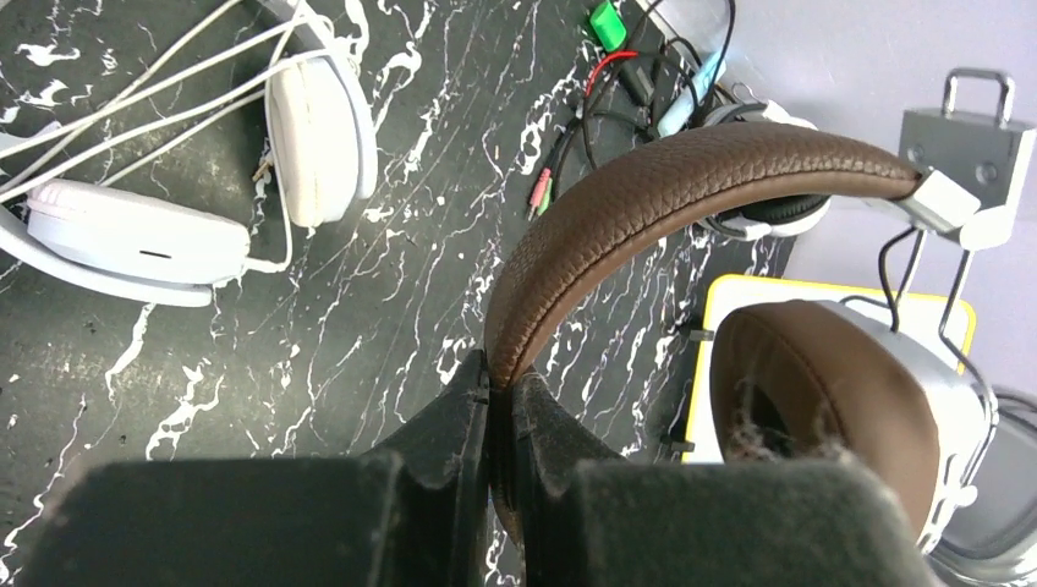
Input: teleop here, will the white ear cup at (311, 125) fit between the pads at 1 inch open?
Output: no
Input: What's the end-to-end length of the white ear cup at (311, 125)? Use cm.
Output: 8.3 centimeters
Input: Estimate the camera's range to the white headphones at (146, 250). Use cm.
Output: 23.4 centimeters
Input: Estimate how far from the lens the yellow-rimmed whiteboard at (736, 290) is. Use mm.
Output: 633 millimeters
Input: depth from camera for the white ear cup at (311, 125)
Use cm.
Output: 26.8 centimeters
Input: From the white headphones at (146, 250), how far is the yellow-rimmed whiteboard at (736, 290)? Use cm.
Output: 59.1 centimeters
